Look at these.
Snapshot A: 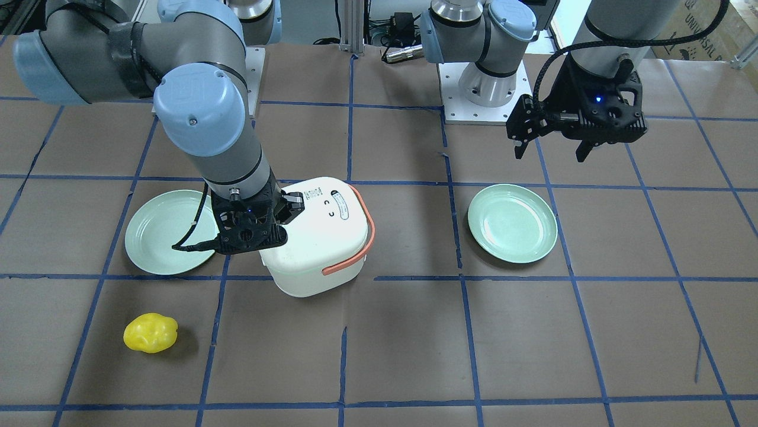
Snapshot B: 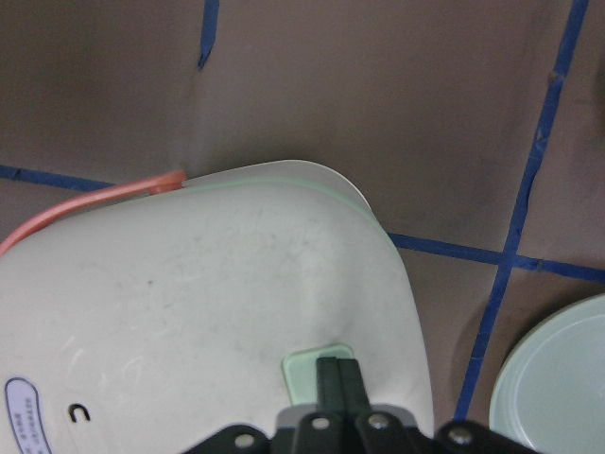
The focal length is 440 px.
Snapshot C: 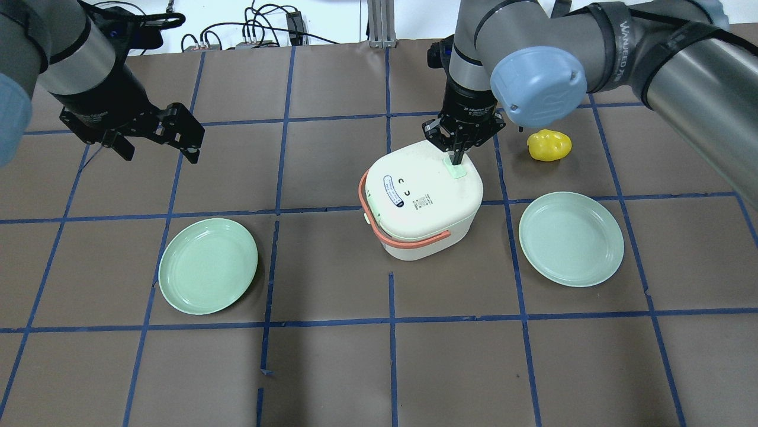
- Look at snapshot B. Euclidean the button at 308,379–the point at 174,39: 26.1 cm
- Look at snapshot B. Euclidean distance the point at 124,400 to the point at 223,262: 6.6 cm
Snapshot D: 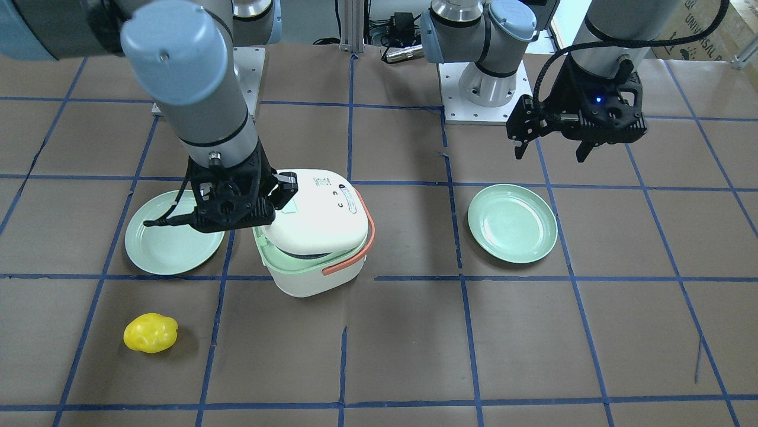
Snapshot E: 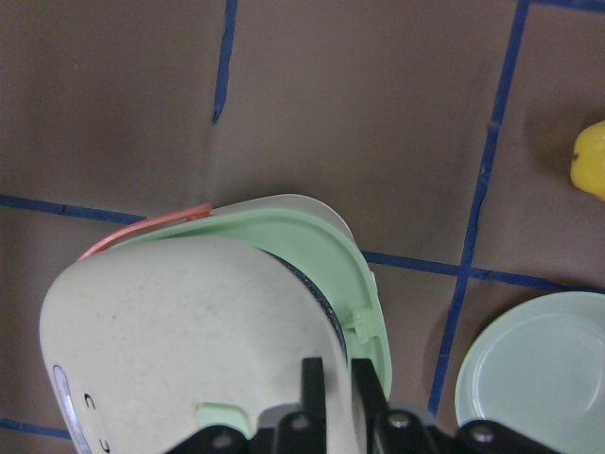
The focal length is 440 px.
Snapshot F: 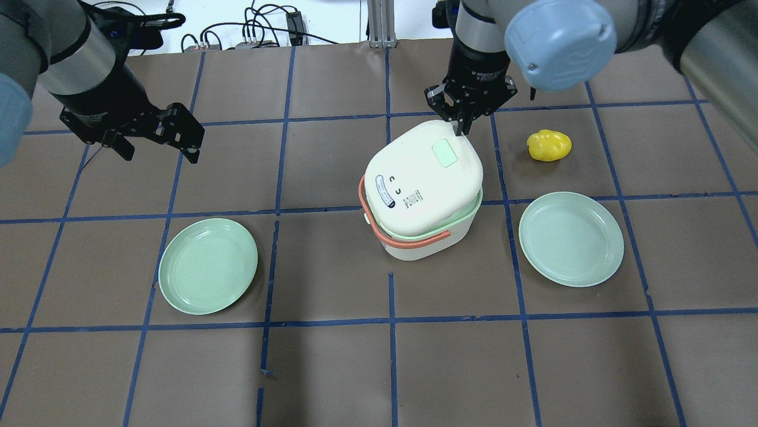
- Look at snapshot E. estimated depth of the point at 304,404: 12.6 cm
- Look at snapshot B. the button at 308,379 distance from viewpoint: 15.6 cm
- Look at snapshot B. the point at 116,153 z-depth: 33.2 cm
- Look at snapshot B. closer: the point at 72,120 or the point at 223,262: the point at 223,262
